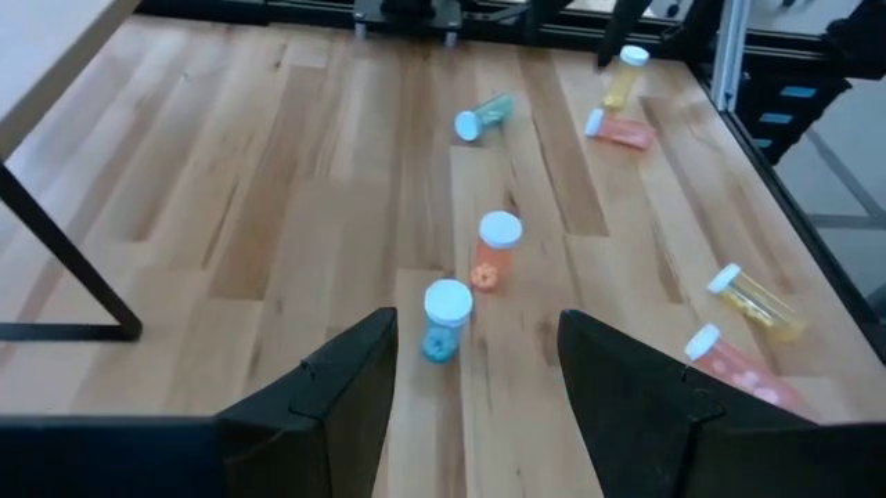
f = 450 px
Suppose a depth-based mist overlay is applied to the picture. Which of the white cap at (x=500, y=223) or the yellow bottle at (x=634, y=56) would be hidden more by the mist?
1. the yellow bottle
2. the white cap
1
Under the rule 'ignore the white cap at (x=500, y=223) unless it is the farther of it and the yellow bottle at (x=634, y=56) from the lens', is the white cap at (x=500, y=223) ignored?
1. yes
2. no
1
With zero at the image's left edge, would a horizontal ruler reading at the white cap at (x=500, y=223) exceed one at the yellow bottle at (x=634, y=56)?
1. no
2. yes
1
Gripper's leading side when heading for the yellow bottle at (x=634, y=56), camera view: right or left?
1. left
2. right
2
